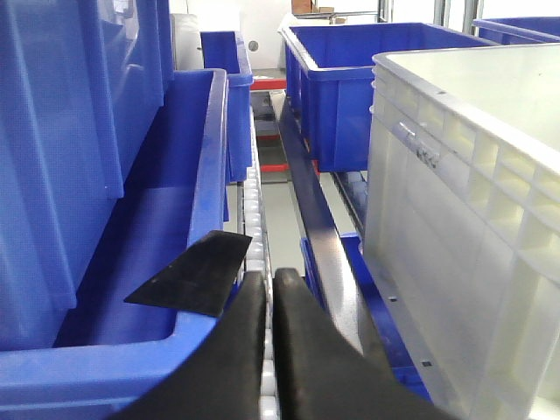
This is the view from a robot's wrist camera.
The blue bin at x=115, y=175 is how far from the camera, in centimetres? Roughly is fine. Roughly 31 cm from the viewpoint.
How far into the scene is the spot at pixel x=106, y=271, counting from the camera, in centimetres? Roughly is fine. The depth is 46 cm.
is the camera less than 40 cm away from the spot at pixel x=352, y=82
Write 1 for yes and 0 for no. 0
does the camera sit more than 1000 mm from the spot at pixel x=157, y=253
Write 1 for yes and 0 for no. 0
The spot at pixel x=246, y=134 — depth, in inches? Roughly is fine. I'd estimate 26 in.
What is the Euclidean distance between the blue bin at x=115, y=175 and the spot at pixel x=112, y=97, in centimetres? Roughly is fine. roughly 6 cm
